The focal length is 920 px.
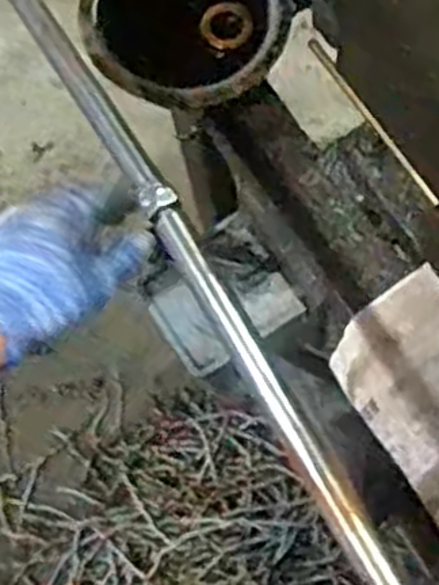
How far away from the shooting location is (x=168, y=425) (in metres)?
1.31

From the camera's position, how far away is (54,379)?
129.7 cm

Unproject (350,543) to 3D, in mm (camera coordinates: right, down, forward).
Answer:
(56, 107, 393)

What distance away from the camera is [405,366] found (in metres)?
0.57

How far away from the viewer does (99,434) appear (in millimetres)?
1319

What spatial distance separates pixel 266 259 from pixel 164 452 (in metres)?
0.68

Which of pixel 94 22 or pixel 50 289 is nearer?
pixel 50 289

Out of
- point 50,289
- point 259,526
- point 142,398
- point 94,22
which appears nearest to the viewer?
point 50,289

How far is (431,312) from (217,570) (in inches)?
28.23

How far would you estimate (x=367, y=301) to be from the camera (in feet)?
1.96

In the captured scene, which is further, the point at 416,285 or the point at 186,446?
the point at 186,446

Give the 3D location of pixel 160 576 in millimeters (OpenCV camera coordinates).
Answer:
(-74, 362, 1200)

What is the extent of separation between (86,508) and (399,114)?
0.87 metres

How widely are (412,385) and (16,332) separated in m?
0.24

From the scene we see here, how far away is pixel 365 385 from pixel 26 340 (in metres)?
0.22

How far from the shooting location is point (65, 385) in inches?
51.24

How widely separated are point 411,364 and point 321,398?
0.43m

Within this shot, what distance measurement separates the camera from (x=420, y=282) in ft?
1.85

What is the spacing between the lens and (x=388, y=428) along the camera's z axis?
597 millimetres

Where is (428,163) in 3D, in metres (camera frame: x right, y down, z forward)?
(0.137, -0.085, 0.592)

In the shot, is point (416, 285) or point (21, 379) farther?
point (21, 379)

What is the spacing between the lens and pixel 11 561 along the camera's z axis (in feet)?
4.12

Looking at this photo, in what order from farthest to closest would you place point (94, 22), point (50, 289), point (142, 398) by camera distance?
1. point (142, 398)
2. point (94, 22)
3. point (50, 289)
